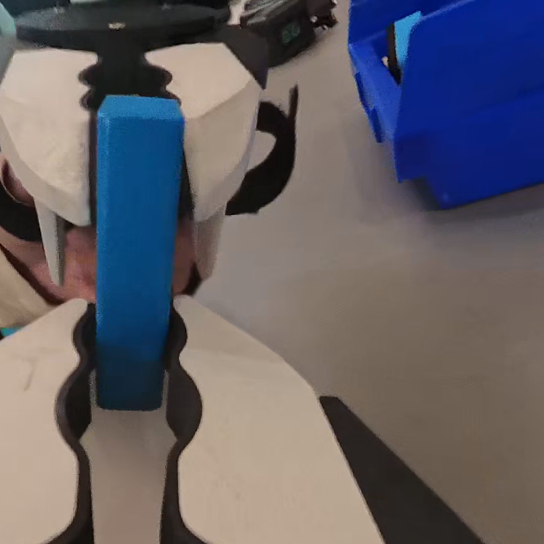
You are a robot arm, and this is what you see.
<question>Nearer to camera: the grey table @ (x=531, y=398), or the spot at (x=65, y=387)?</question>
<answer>spot at (x=65, y=387)</answer>
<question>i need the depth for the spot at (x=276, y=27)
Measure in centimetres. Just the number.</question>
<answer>74.6</answer>
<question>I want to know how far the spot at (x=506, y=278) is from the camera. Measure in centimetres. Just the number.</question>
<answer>27.7</answer>
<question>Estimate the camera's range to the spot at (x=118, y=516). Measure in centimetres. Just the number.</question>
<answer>20.8</answer>
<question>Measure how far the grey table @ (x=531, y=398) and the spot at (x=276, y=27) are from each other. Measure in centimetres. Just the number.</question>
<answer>63.7</answer>
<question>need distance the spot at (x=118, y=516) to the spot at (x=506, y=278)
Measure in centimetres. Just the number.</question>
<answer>20.0</answer>
